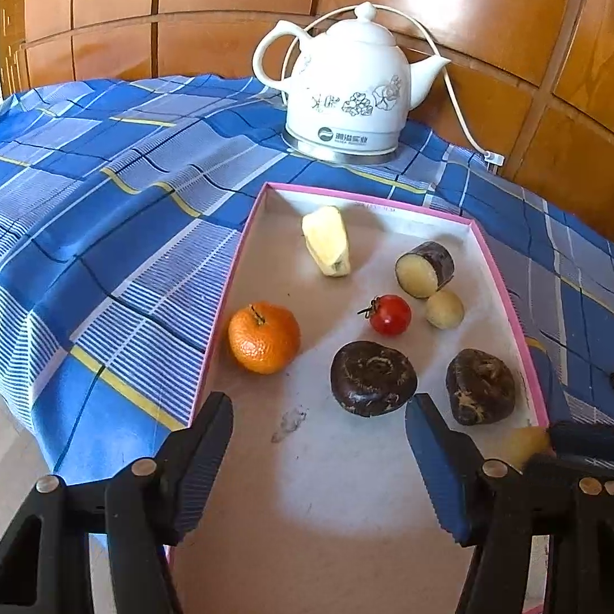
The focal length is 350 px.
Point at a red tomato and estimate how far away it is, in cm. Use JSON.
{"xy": [388, 314], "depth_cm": 20.6}
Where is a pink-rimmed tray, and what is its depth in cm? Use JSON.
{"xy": [319, 541], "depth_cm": 13.6}
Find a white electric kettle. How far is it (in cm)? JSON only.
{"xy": [353, 86], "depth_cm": 31.5}
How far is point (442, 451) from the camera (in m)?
0.084
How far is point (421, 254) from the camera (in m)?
0.228
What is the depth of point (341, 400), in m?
0.171
